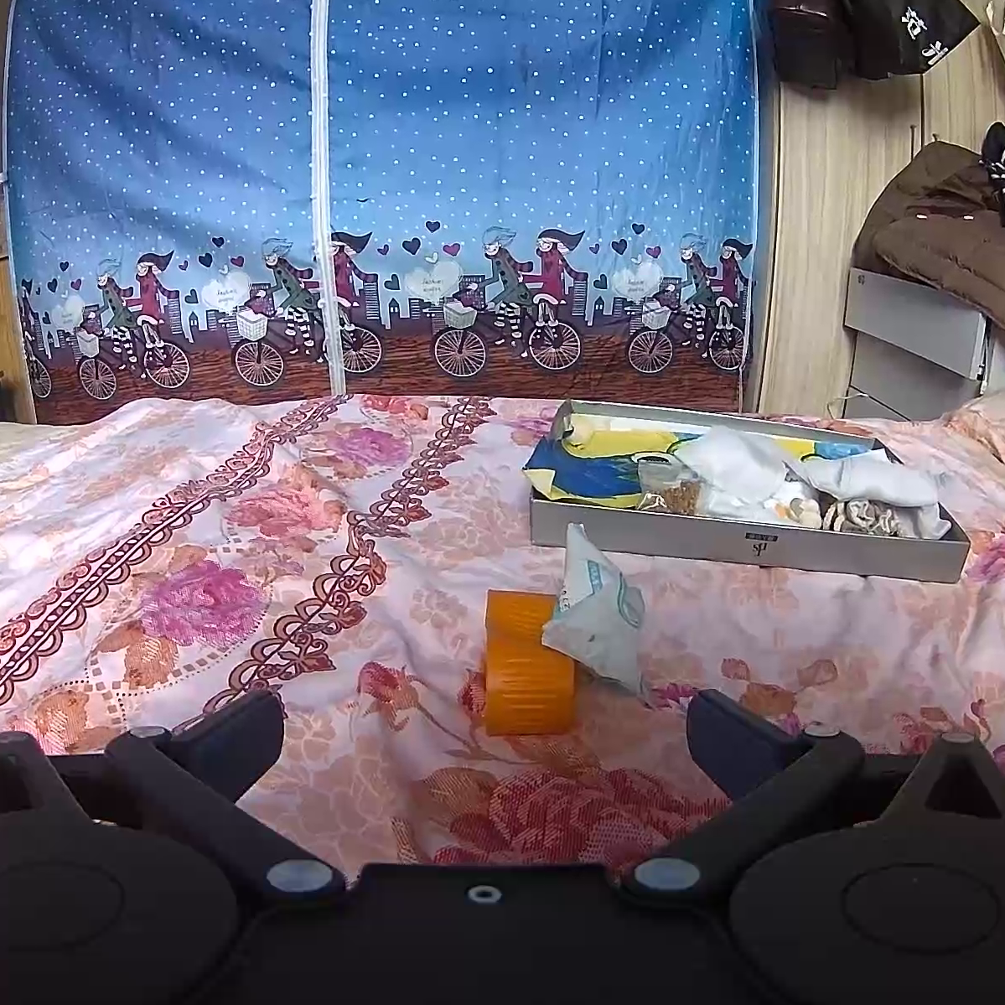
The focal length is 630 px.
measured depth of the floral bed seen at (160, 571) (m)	0.377
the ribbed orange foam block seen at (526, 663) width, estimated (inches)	1.6
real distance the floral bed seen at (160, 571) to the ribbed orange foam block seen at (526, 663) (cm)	25.9
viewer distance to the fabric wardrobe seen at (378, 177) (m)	0.902
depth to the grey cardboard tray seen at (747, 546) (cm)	40.7
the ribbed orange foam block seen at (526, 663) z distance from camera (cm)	27.1
